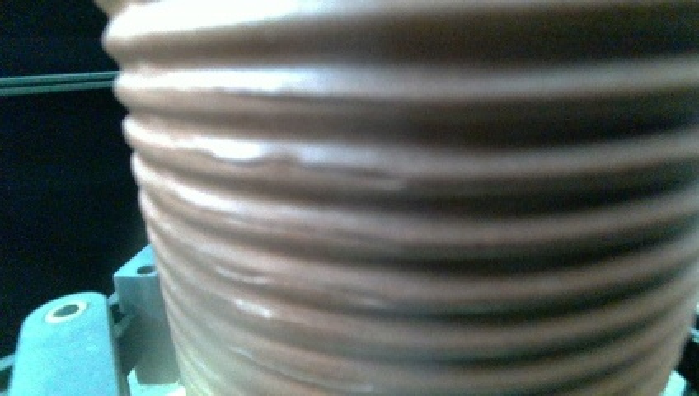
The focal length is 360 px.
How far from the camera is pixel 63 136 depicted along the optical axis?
3.040 ft

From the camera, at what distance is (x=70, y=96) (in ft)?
3.01

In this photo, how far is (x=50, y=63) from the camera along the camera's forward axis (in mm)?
886

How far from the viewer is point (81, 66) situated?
0.93 m

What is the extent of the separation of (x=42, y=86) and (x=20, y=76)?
0.04 m

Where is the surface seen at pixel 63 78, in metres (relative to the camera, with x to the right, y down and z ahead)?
(-0.721, -0.301, 0.898)

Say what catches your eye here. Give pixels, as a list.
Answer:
- ribbed brown rims (412, 215)

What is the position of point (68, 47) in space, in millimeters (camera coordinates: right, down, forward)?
(-712, -382, 903)

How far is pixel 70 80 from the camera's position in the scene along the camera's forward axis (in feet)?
2.98

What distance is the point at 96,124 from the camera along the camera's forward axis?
38.14 inches

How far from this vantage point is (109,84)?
963 mm

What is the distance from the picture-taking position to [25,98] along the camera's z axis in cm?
86.4
